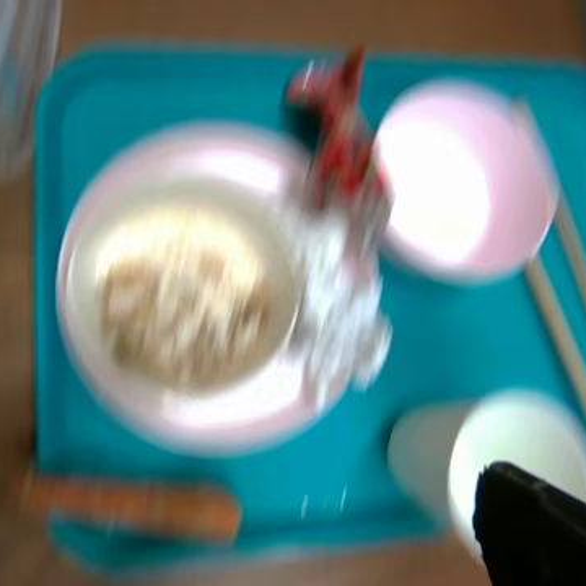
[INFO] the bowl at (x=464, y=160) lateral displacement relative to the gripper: 15.9 cm right
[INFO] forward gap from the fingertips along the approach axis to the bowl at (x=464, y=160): 28.4 cm
